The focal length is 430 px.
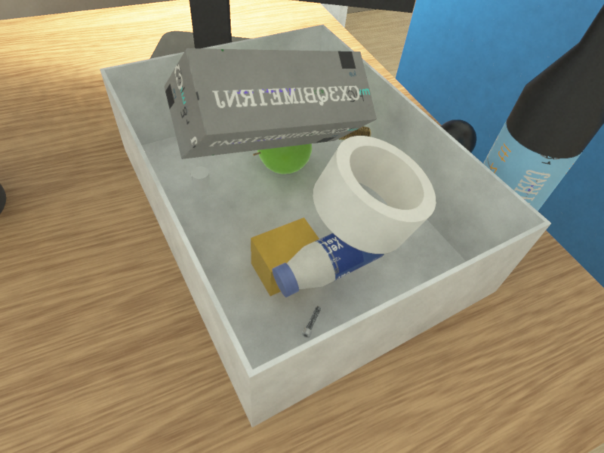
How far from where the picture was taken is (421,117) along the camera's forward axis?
0.485 metres

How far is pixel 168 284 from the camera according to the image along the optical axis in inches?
18.02

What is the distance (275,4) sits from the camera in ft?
2.927

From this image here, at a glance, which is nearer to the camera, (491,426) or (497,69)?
(491,426)

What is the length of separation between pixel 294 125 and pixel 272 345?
210 millimetres

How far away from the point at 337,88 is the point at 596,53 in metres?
0.216

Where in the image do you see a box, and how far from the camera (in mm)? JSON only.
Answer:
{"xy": [265, 99], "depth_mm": 376}

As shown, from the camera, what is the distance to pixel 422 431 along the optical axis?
383 millimetres

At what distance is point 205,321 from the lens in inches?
16.28

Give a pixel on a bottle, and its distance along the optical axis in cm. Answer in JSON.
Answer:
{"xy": [320, 264], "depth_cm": 39.4}

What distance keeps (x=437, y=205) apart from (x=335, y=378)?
240 millimetres

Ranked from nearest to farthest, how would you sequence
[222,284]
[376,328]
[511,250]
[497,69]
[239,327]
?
[376,328] < [511,250] < [239,327] < [222,284] < [497,69]

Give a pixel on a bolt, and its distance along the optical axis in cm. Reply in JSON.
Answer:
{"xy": [311, 322], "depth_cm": 43.1}

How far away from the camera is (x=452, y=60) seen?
1.081 metres

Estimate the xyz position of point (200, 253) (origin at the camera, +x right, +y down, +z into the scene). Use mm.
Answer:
(-114, 30, 482)

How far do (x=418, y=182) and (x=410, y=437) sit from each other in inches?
8.99

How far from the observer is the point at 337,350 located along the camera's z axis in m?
0.338

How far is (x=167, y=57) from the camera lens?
51.7 centimetres

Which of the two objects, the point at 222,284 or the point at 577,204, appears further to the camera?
the point at 577,204

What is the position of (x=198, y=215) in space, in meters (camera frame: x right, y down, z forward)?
(-0.124, -0.013, 0.517)
